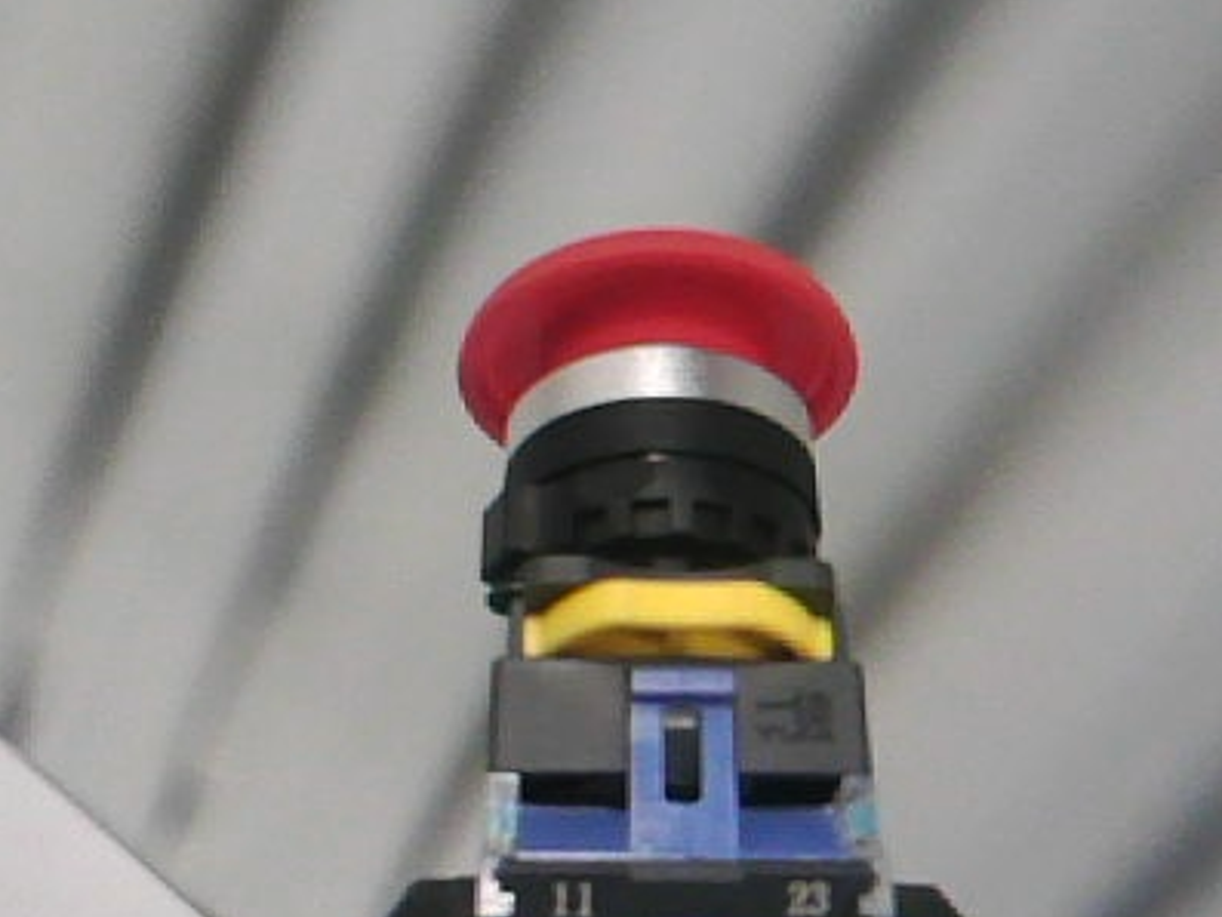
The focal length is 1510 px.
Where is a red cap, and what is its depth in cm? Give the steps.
Pixel: (706, 290)
Endpoints: (465, 337), (850, 330)
Apparent size = √((850 - 465)² + (337 - 330)²) = 385 px
Physical size ≈ 3.3 cm
Distance = focal length · physical size / apparent size = 1510 · 3.3 / 385 = 12.9 cm
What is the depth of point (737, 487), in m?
0.118
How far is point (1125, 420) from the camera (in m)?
0.430
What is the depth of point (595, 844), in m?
0.106
